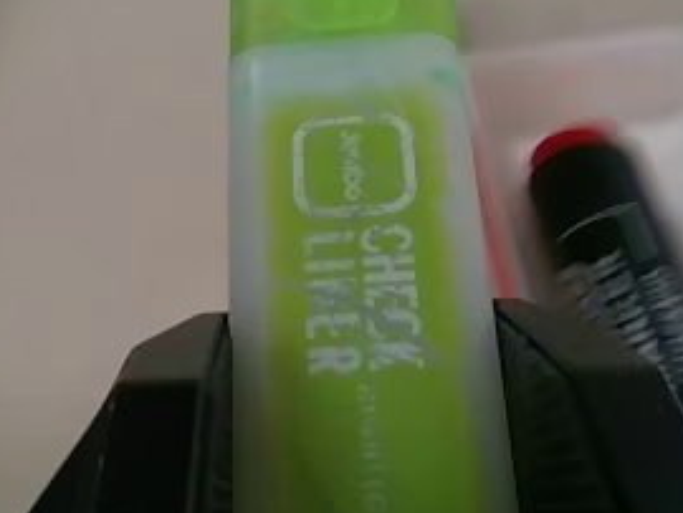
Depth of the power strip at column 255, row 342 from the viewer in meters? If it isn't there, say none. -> none
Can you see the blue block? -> Nope
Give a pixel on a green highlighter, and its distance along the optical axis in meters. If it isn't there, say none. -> column 355, row 413, 0.085m
